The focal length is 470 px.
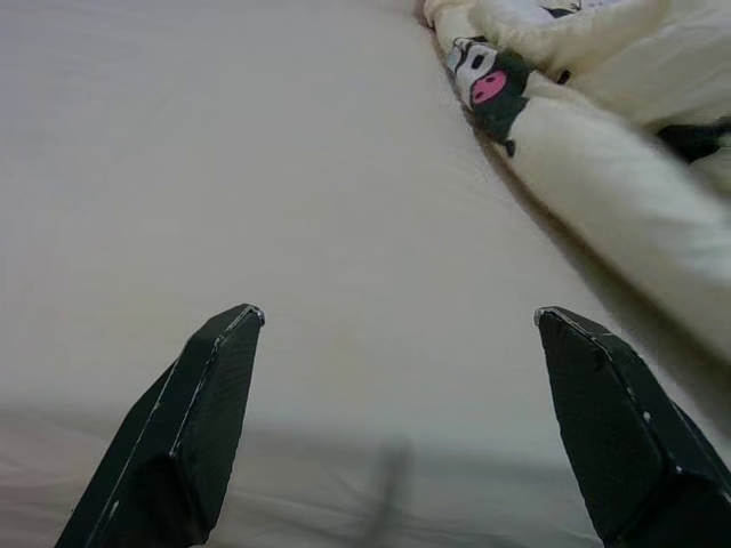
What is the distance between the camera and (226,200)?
0.285 metres

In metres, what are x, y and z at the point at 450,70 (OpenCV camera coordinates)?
(0.100, -0.247, 0.575)

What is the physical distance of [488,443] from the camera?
0.659 feet

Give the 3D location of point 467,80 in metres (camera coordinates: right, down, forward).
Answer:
(0.107, -0.207, 0.509)

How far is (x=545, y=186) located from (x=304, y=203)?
0.185 meters

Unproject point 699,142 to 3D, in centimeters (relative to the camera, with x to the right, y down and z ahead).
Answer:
(20.8, -8.1, 29.4)

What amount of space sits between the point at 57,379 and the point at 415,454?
14.7 centimetres

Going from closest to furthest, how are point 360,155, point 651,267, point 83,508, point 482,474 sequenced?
point 83,508, point 482,474, point 651,267, point 360,155

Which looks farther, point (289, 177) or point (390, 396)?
point (289, 177)

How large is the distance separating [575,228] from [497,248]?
0.221 ft

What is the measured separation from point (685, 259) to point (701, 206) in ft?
0.119

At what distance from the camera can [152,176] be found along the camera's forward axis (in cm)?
28.7

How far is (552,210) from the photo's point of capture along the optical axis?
35.1cm

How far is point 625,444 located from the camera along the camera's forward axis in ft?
0.246

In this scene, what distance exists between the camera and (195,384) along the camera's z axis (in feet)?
0.244

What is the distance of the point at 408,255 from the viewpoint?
284 mm

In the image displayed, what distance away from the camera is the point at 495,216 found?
0.341 meters

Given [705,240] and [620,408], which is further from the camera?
[705,240]

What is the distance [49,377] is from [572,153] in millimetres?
336

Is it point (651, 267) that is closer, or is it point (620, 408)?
point (620, 408)

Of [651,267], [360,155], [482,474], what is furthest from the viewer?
[360,155]

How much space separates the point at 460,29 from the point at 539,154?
13.55 inches

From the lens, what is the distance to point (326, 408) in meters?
0.198
